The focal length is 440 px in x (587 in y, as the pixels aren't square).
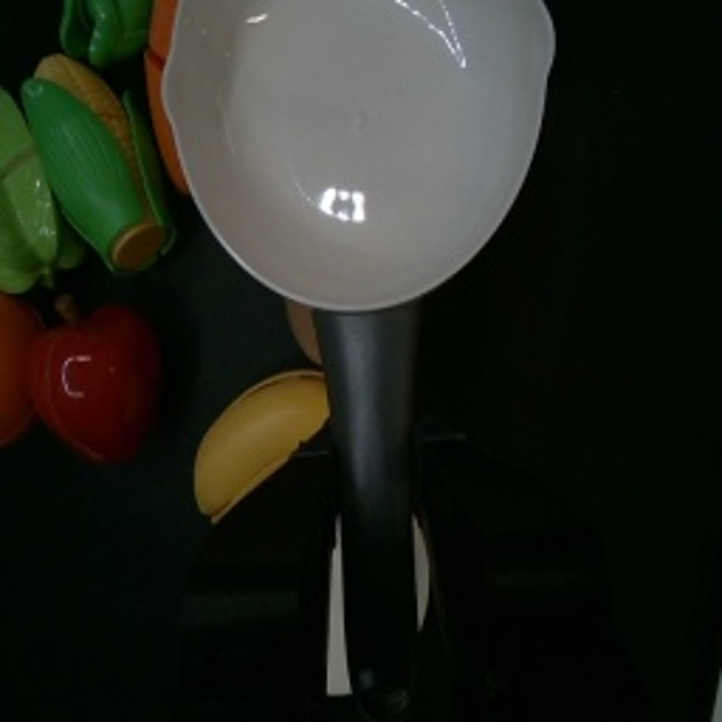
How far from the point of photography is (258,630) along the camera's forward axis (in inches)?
2.73

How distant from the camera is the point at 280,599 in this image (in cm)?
7.0

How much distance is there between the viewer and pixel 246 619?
6.9 cm

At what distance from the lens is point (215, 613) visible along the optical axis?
0.227ft
